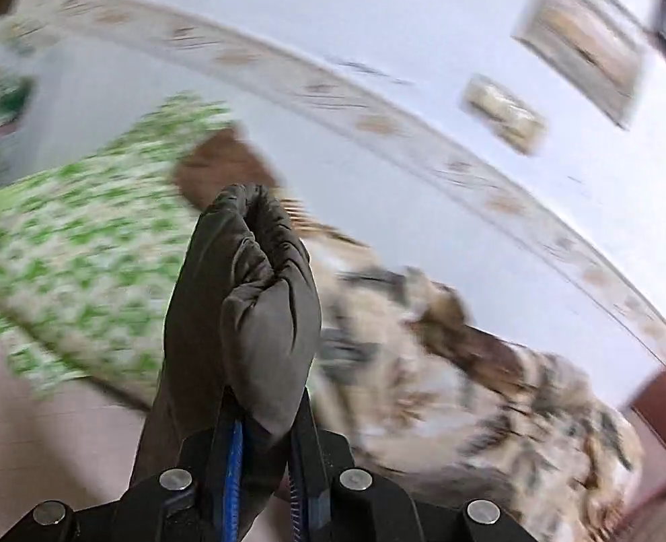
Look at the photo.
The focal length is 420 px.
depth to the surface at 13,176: 64.4 cm.
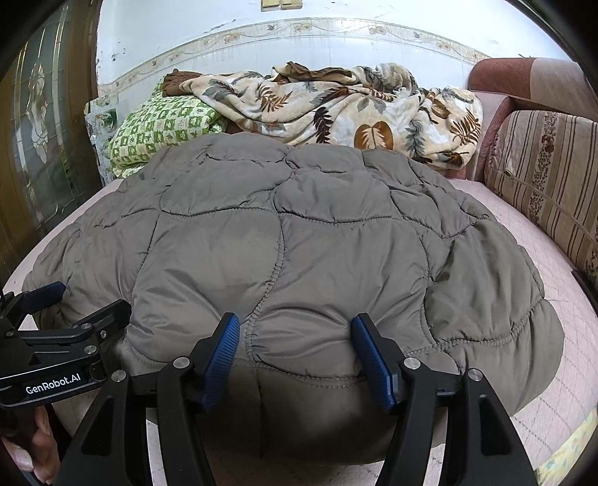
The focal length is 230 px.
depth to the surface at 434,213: 15.7 cm.
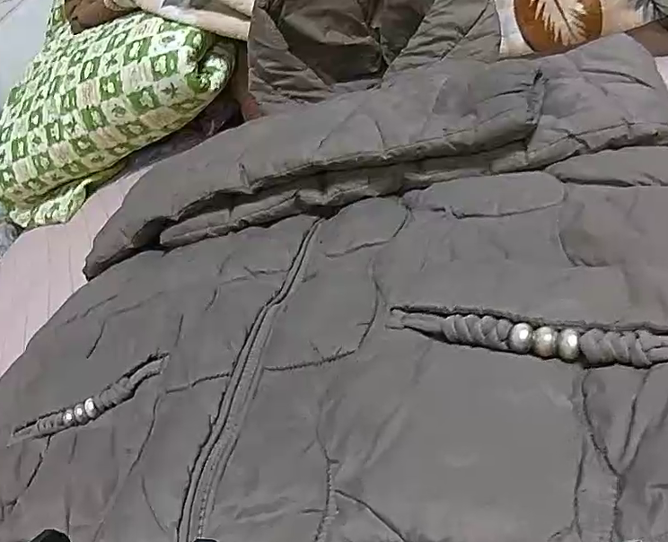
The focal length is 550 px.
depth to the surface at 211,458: 20.9 cm.
